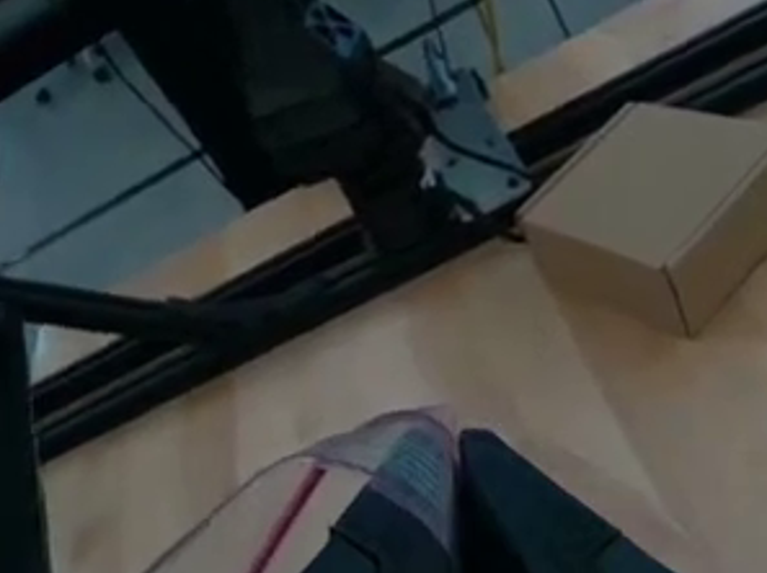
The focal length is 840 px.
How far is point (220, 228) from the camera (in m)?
0.723
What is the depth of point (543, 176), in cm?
55.5
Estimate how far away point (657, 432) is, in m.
0.398
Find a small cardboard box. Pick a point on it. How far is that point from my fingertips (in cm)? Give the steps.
Where the fingertips would meet: at (445, 465), depth ≈ 10.9 cm
Small cardboard box: at (664, 215), depth ≈ 41.7 cm
Ahead = object depth − fingertip depth = 41.7 − 10.9 = 30.8 cm
Right of the fingertips ≈ 13.9 cm
Down from the fingertips ≈ -7.2 cm
Straight-line distance = √(ahead² + right² + down²) = √(30.8² + 13.9² + (-7.2)²) = 34.5 cm
